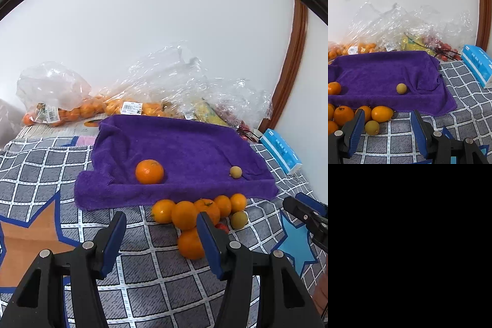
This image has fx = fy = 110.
(1) What's the depth to point (457, 53)? In mm, please. No need to be exact. Don't use digits.
Solution: Four hundred six millimetres.
(2) the depth at the blue tissue pack at (482, 67)? In mm, please. No need to be exact. Don't use digits.
Solution: Two hundred seventy-nine millimetres.
(3) camera-to-point (407, 31) minus camera-to-small yellow-green fruit at (401, 88)? In mm, please. No need to be exact. Don't use digits.
Solution: One hundred fifty millimetres.
